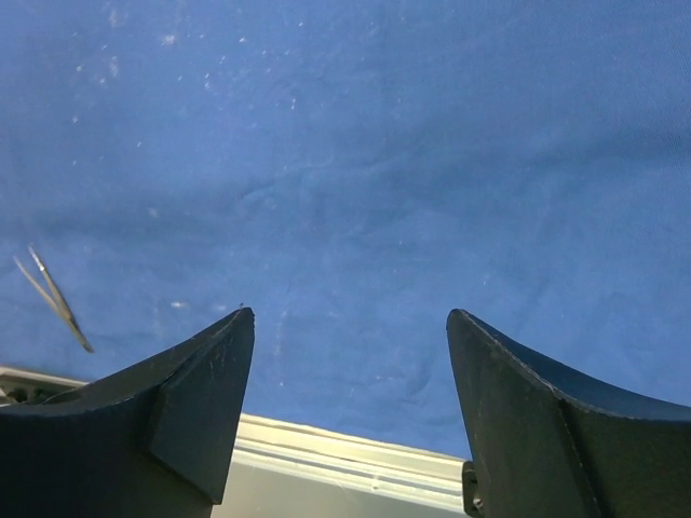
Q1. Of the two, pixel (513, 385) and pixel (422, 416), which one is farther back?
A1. pixel (422, 416)

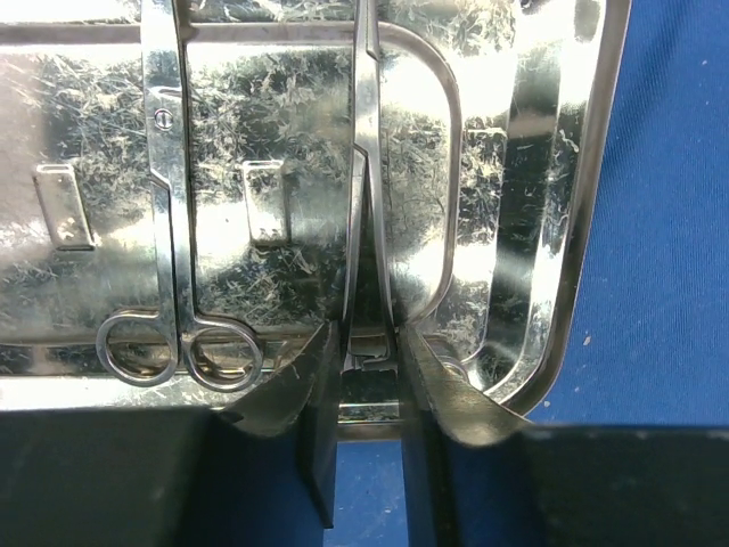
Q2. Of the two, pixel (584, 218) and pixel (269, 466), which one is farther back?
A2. pixel (584, 218)

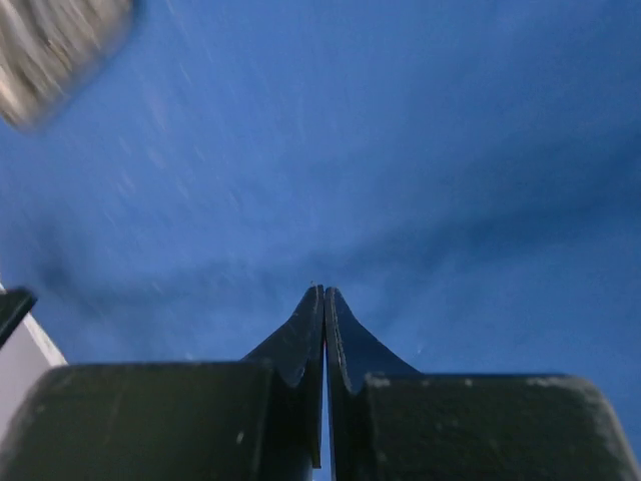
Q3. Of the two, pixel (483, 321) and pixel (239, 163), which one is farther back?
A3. pixel (239, 163)

